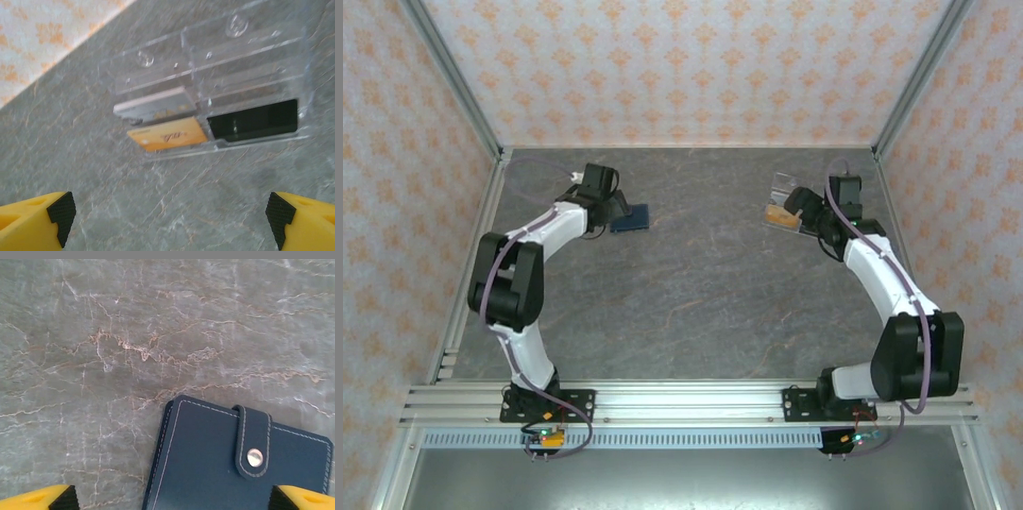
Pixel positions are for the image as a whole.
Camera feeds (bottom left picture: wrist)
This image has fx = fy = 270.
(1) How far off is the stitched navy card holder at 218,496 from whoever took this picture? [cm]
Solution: roughly 14.8 centimeters
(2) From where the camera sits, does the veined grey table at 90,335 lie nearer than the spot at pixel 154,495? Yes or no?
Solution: no
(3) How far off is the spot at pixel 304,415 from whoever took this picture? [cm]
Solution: roughly 19.0 centimeters
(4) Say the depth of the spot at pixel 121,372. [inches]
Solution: roughly 6.8 inches
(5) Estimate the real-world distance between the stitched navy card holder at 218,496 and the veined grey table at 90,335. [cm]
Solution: roughly 12.4 centimeters
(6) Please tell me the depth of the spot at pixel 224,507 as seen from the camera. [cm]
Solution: roughly 14.8 centimeters
